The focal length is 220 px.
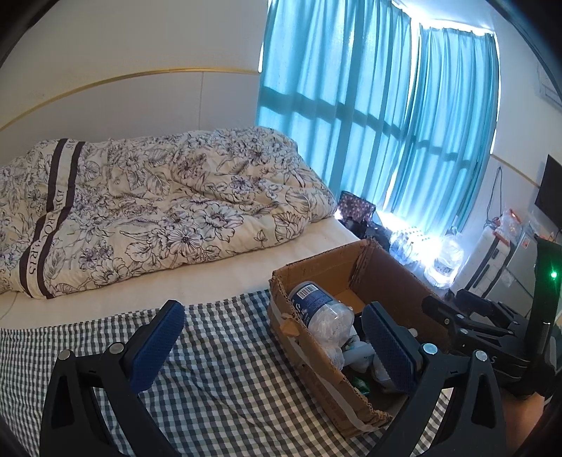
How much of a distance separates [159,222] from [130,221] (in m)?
0.10

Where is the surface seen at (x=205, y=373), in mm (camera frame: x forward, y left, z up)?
(302, 112, -221)

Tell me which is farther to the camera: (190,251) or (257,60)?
(257,60)

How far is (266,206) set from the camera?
59.4 centimetres

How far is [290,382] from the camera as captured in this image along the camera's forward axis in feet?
0.99

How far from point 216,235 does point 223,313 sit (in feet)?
0.66

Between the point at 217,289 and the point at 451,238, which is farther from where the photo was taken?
the point at 451,238

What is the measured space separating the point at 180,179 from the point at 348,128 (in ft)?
4.58

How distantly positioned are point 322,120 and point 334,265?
1336 millimetres

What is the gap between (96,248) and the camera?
41.9cm

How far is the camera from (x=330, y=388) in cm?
21.8

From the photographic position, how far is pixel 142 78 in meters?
0.70

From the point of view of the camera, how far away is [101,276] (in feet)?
1.28

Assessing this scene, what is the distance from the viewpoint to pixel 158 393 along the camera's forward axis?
0.834ft

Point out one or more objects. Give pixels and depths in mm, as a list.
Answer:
- cloth (211, 368): 309 mm
- floral duvet (158, 211): 552 mm
- bottle (312, 298): 283 mm

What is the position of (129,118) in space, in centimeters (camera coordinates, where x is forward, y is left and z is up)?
(79.3, 73.0, 62.5)

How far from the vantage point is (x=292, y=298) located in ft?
0.99

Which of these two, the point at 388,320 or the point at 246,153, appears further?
the point at 246,153
